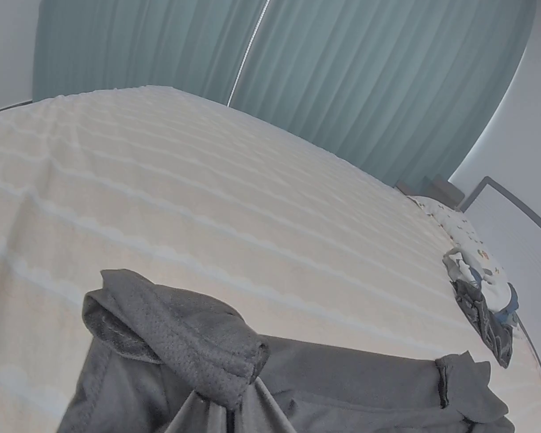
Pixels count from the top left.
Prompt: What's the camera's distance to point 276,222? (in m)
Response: 0.346 m.

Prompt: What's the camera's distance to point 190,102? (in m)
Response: 0.893 m.

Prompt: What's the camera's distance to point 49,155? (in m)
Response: 0.235 m.

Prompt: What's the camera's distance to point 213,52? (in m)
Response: 1.253 m.

